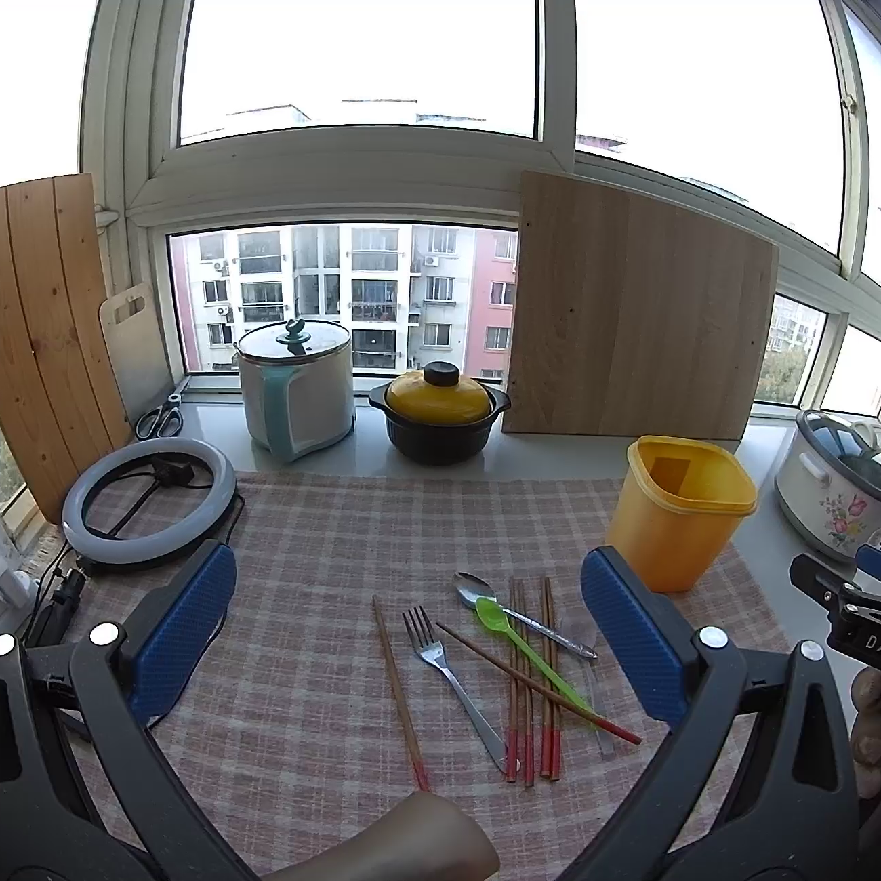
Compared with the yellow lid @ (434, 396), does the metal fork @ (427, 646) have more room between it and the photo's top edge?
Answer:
yes
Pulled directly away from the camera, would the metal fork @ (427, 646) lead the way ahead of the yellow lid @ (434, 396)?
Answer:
no
